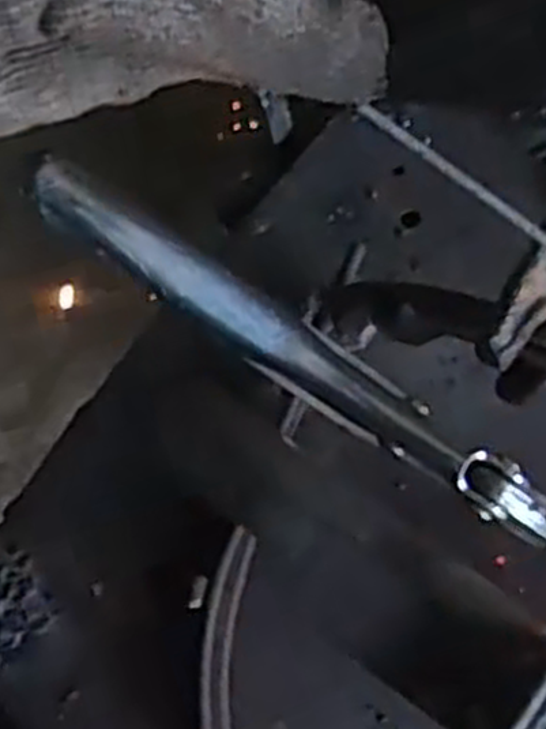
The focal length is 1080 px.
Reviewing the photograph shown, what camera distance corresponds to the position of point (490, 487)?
0.780 feet

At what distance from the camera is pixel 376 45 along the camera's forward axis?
0.241 m

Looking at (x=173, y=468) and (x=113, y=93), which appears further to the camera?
(x=173, y=468)

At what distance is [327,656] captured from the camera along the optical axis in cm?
37.2

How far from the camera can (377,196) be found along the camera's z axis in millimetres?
418

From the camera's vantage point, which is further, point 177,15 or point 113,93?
point 113,93

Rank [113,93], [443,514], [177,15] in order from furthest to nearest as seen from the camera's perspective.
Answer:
1. [443,514]
2. [113,93]
3. [177,15]

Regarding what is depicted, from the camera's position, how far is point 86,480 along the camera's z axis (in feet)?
1.309

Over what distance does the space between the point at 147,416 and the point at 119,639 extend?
79mm

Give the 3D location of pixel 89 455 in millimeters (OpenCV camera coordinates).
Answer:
(-67, 33, 400)

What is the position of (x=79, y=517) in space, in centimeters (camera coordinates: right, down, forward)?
(-7.0, 5.5, 39.8)

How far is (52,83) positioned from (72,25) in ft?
0.082

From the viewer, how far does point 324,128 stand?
0.430 meters

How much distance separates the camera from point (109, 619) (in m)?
0.387

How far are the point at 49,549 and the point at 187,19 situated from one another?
24.4cm

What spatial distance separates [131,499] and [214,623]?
0.059 metres

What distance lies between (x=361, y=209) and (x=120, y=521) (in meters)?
0.149

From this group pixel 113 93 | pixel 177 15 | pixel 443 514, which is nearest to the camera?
pixel 177 15

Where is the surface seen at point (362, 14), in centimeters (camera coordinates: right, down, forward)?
(2.0, -7.7, 23.7)

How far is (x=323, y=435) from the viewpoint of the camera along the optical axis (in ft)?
1.279

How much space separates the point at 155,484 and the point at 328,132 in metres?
0.155

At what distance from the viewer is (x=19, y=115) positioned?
0.216 m
